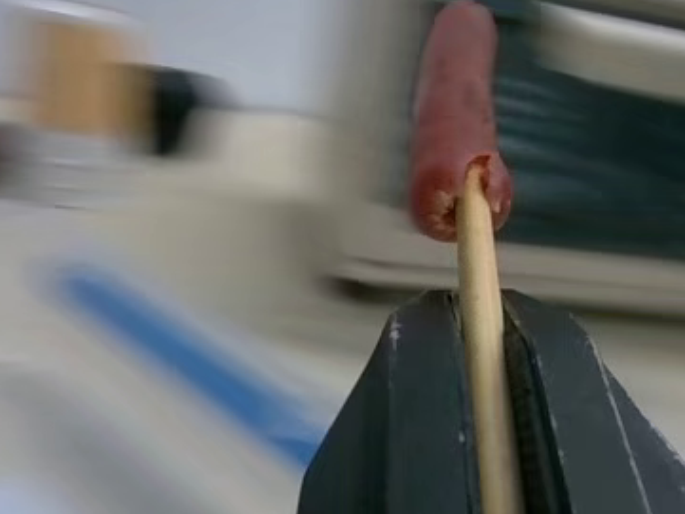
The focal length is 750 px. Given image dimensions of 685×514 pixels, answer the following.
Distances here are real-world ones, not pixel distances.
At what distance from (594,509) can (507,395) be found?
0.019 meters

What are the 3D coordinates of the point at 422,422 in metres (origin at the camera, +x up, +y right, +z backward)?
(-0.015, 0.007, -0.067)

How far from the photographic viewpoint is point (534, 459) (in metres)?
0.066

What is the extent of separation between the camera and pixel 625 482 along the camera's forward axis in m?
0.061

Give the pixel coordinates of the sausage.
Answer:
(454, 116)

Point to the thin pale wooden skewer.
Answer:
[484,437]

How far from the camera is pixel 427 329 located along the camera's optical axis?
0.260ft

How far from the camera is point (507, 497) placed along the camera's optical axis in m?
0.066

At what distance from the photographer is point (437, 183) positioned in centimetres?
12.1

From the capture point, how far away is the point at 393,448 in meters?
0.064

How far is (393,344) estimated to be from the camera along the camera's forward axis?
0.252 ft

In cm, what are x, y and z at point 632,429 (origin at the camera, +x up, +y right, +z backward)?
(-1.6, 2.6, -6.6)

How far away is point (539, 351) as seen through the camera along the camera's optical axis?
0.074m
